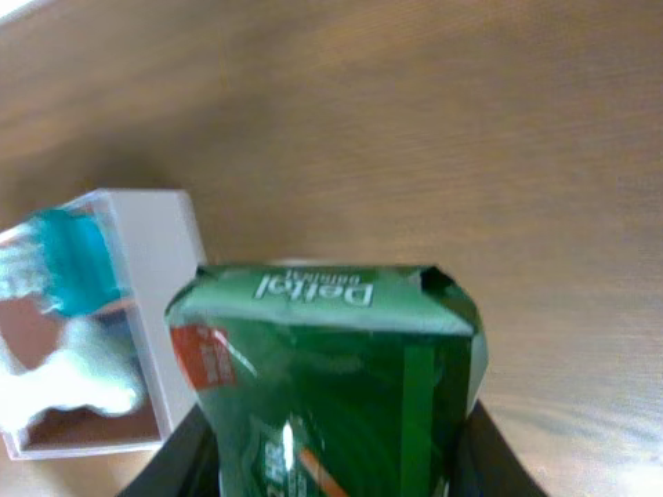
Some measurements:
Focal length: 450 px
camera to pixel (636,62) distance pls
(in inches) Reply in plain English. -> 11 inches from the camera.
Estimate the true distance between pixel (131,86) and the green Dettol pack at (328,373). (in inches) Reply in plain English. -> 17 inches or so.
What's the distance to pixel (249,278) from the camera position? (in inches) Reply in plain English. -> The camera is 3 inches from pixel (249,278).
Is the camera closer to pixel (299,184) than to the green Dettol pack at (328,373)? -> No
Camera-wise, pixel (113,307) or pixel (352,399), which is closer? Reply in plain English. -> Pretty sure it's pixel (352,399).
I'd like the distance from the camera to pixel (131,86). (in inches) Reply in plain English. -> It's about 16 inches away.
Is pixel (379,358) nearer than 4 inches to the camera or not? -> Yes
